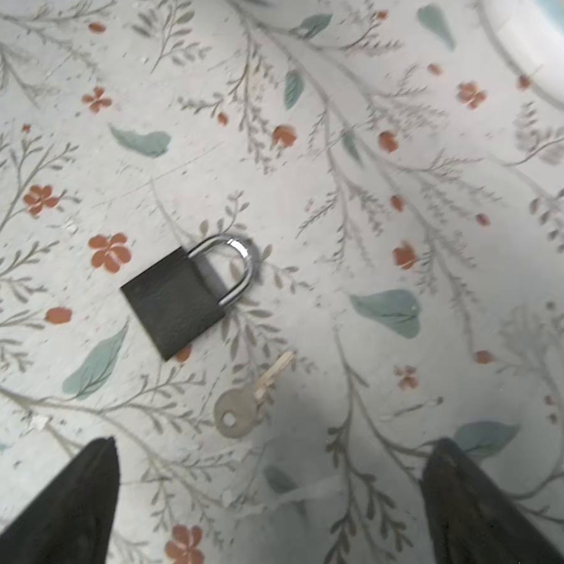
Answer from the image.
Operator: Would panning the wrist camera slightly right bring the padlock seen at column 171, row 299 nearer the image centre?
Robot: No
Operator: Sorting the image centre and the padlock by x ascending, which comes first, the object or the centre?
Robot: The object
